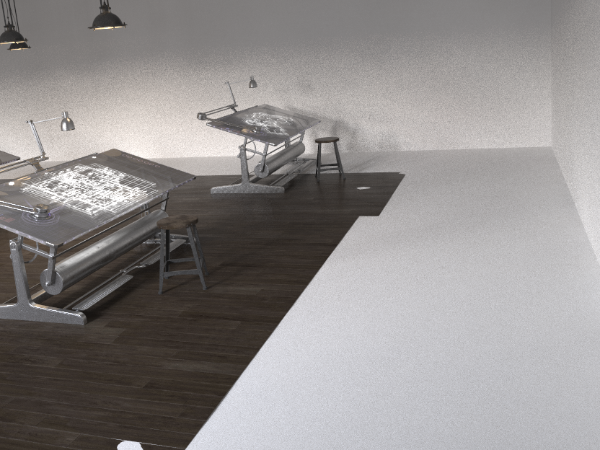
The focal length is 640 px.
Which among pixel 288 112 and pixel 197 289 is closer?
pixel 197 289

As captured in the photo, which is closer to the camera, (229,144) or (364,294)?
(364,294)

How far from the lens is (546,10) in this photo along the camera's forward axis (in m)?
8.68

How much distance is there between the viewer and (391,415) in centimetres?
313

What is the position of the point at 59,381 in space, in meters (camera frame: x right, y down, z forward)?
(-1.37, 0.89, 3.68)

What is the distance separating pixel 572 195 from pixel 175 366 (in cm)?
456

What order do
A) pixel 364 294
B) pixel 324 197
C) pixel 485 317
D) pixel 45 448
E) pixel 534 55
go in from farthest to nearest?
pixel 534 55, pixel 324 197, pixel 364 294, pixel 485 317, pixel 45 448

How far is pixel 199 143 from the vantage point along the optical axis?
10.8 metres

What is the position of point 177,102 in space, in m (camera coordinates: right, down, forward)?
(-2.10, -2.08, 10.70)

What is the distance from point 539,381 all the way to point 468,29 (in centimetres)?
684

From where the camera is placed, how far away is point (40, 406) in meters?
3.43

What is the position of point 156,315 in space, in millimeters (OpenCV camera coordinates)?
(-1000, 626, 4468)

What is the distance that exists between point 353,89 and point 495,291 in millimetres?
5926

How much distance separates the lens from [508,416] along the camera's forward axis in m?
3.06

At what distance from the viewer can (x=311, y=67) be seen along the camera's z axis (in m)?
9.85

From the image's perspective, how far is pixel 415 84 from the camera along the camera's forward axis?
31.1 ft

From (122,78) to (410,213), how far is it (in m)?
6.59

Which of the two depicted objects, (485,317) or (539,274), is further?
(539,274)

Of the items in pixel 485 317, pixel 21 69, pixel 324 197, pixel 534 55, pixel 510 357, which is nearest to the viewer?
pixel 510 357

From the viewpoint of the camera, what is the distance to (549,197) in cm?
660

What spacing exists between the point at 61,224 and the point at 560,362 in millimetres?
3231

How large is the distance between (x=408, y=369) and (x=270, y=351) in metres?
0.82

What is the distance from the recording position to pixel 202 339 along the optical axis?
13.3 ft
